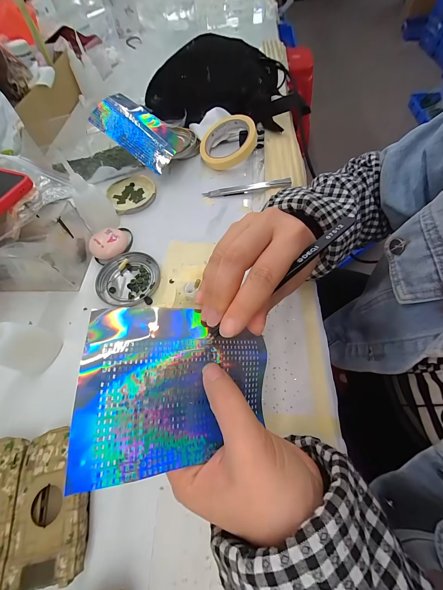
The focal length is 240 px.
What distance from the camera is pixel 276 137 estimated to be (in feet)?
1.44

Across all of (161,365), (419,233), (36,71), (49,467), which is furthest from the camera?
(36,71)

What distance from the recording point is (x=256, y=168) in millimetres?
408

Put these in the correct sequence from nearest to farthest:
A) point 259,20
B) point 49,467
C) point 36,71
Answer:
1. point 49,467
2. point 36,71
3. point 259,20

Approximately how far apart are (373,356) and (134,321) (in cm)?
27.8

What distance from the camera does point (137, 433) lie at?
0.460ft

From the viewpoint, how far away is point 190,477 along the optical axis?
0.459 feet

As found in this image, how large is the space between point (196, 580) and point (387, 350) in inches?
10.49

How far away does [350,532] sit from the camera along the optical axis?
11.3cm

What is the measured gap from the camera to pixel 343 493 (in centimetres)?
12.0

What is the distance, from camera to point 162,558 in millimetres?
186

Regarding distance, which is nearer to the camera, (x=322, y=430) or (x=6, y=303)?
(x=322, y=430)

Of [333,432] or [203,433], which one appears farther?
[333,432]

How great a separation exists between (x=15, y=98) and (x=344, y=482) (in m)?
0.71

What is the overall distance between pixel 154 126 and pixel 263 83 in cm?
24.5

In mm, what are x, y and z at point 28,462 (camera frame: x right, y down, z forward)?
(-161, 140, 201)

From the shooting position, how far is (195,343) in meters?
0.17

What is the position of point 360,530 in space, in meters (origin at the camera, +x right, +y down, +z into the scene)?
(0.067, 0.113, 0.116)

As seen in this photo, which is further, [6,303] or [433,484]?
[6,303]

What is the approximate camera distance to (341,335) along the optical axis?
455 mm

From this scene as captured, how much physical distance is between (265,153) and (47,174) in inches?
13.27

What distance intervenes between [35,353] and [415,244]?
38.4cm

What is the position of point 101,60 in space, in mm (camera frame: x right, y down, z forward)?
(-323, -629, 637)
